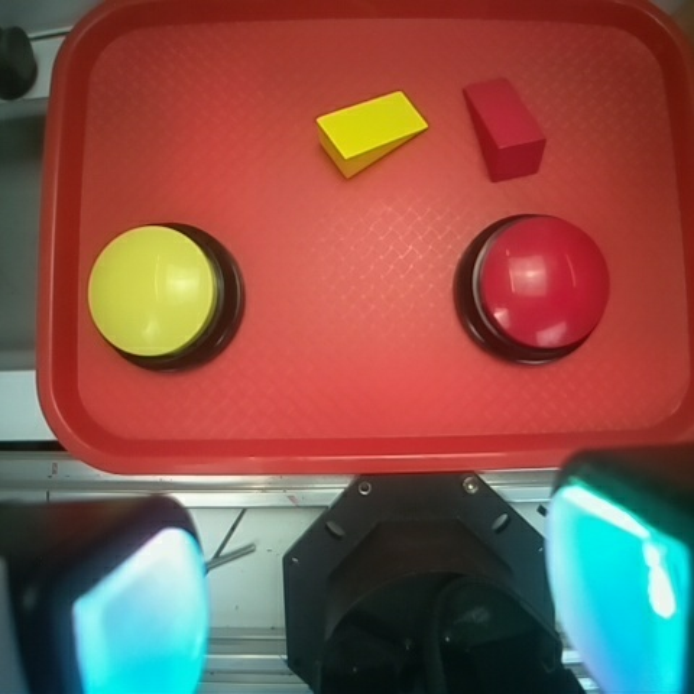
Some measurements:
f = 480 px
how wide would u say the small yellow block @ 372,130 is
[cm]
Probably around 3.4 cm.
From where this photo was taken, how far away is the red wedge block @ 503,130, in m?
About 0.272 m.
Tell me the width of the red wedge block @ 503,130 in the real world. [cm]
My estimate is 3.4 cm.
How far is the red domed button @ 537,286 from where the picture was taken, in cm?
25.5 cm from the camera.
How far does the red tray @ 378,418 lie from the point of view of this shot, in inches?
Looks like 11.1 in.
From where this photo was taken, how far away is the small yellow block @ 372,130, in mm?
272 mm from the camera.
